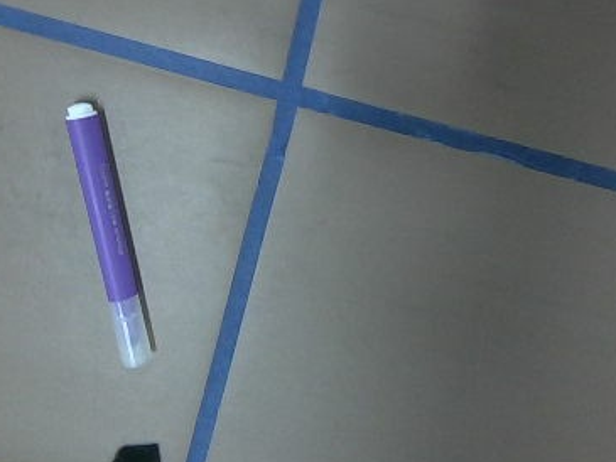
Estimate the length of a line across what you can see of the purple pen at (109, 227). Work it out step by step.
Physical size ~ 13.6 cm
Opposite edges: (81, 104), (141, 365)
Apparent size = sqrt((141 - 81)**2 + (365 - 104)**2) = 268 px
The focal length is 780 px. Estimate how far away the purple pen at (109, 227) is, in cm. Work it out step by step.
Distance = focal length * physical size / apparent size = 780 * 13.6 / 268 = 39.6 cm
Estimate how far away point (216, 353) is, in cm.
40.8
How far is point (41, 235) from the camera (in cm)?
39.4
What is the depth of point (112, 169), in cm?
38.7
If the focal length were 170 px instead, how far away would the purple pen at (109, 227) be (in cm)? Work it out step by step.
Distance = focal length * physical size / apparent size = 170 * 13.6 / 268 = 8.6 cm
